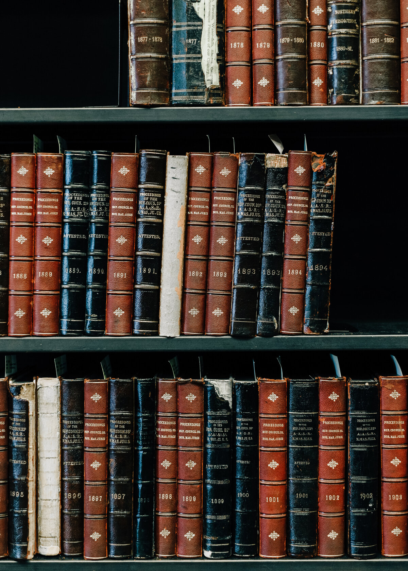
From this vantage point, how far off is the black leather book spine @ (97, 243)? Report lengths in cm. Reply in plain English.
The black leather book spine @ (97, 243) has a depth from the camera of 87.1 cm.
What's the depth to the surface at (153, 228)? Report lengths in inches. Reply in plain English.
Seen from the camera, the surface at (153, 228) lies at a depth of 34.1 in.
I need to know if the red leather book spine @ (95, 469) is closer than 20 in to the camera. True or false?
false
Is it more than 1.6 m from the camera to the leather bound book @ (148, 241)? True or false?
false
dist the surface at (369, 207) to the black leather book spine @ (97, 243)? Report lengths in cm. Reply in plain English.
Between the surface at (369, 207) and the black leather book spine @ (97, 243), the distance is 48.3 cm.
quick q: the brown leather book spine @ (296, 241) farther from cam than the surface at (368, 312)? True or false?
false
